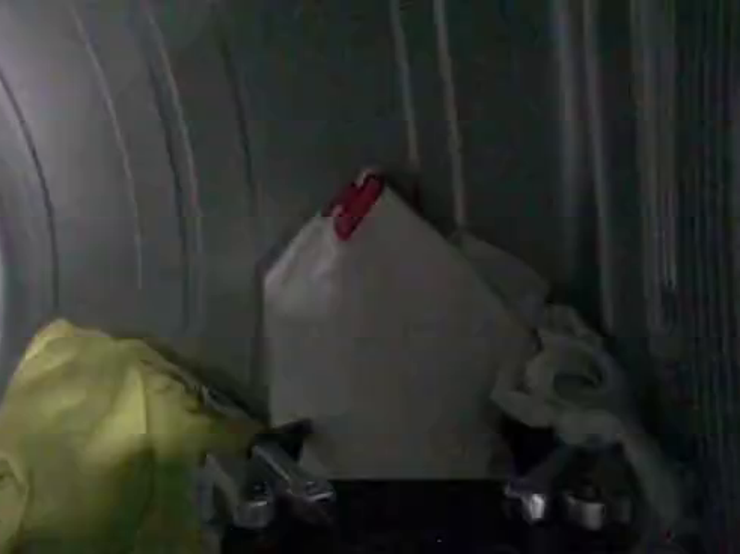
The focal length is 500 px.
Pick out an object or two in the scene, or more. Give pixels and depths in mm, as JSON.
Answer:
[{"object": "red tag", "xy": [357, 206], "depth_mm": 165}]

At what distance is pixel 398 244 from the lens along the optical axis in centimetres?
16.4

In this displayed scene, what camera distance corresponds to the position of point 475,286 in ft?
0.528

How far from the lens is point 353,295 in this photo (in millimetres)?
165

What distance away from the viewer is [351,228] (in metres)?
0.165

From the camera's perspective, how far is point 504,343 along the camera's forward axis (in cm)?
16.0

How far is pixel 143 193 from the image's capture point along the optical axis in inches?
7.82

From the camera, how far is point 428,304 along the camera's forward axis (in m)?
0.163
